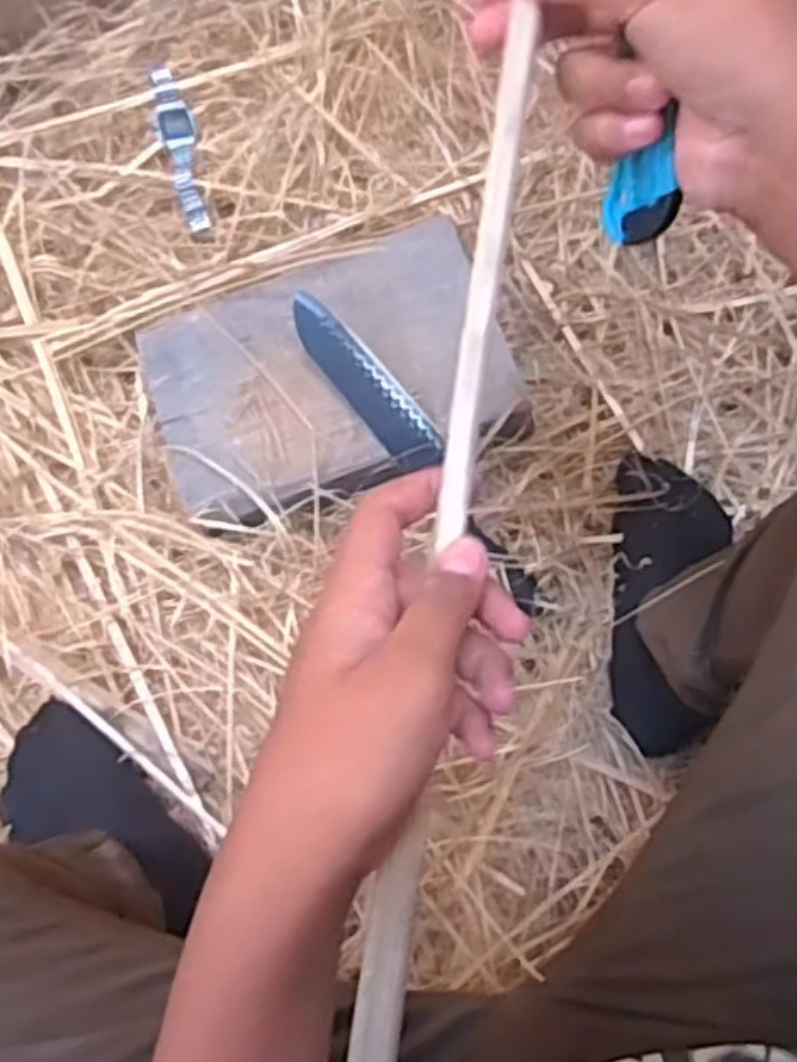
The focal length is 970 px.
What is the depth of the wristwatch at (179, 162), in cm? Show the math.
Edges: (161, 65), (203, 236)
Real size ≈ 15.4 cm
Size in pixels = √((203 - 161)² + (236 - 65)²) = 176 px
Distance = focal length × real size / size in pixels = 970 × 15.4 / 176 = 84.9 cm
